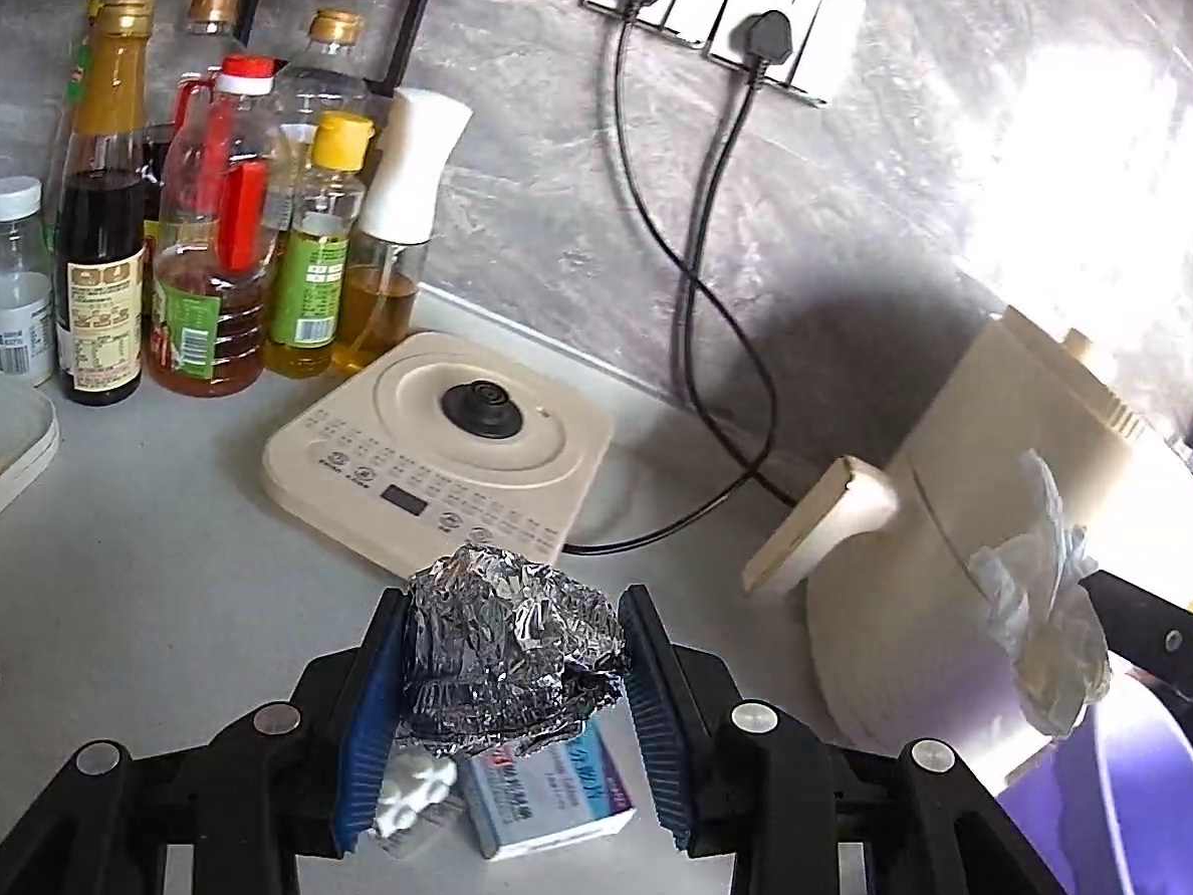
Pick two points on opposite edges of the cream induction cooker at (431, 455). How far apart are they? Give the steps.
Real size ~ 17.0 cm
Edges: (320, 400), (571, 525)
Size in the image = sqrt((571 - 320)**2 + (525 - 400)**2) = 280 px
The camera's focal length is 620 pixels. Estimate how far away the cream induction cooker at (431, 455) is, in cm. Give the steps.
Depth = focal length * real size / size in the image = 620 * 17.0 / 280 = 37.6 cm
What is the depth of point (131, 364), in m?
0.341
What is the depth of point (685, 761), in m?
0.073
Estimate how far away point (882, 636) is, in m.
0.295
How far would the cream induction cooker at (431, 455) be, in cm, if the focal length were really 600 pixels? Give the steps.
Depth = focal length * real size / size in the image = 600 * 17.0 / 280 = 36.4 cm
